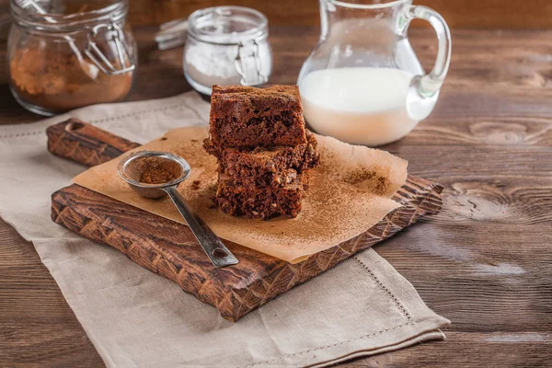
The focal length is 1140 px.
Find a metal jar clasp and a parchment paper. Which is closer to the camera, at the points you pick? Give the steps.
Metal jar clasp: pixel (119, 48), depth ≈ 95.1 cm
Parchment paper: pixel (289, 240), depth ≈ 75.9 cm
Comparison: 75.9 < 95.1
Closer: parchment paper
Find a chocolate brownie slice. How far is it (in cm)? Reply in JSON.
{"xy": [266, 163], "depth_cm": 76.3}
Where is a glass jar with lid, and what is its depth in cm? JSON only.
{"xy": [226, 48], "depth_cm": 98.7}
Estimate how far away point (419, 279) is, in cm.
76.5
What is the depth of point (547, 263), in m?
0.779
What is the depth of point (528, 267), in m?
0.776
